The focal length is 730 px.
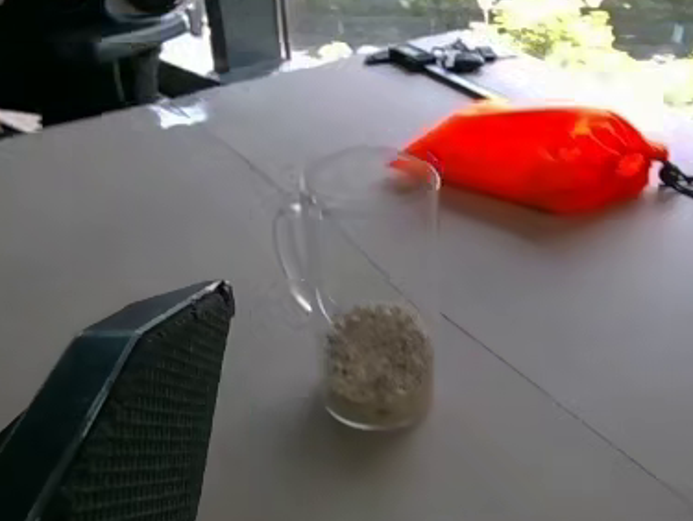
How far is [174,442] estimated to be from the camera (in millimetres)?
80

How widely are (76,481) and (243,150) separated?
62.8 centimetres

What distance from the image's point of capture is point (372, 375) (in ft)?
1.139

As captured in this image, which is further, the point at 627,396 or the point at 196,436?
the point at 627,396

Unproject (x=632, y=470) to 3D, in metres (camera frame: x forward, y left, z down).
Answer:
(0.345, -0.139, 0.103)

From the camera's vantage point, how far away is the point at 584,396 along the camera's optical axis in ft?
1.272

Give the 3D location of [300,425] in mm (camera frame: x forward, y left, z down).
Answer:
(389, 23, 88)

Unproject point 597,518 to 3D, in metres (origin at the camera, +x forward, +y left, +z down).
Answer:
(0.325, -0.114, 0.118)

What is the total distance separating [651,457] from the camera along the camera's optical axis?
1.145 ft

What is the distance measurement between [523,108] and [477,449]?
0.289 meters

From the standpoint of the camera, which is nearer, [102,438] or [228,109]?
[102,438]

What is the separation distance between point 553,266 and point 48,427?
0.459 metres

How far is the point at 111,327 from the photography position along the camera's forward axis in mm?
82

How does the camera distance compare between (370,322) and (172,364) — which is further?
(370,322)

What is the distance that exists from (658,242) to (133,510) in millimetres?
504

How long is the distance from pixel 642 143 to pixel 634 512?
29.9 cm

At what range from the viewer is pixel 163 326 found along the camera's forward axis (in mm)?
82

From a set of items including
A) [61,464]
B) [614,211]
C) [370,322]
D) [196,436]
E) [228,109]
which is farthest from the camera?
[228,109]

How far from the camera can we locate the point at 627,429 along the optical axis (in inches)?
14.40

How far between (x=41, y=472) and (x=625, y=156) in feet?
1.709

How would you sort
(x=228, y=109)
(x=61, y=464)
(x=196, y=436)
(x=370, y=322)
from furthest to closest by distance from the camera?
(x=228, y=109) > (x=370, y=322) > (x=196, y=436) > (x=61, y=464)

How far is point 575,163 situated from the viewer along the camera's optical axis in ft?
1.695

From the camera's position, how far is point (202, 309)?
0.091 m
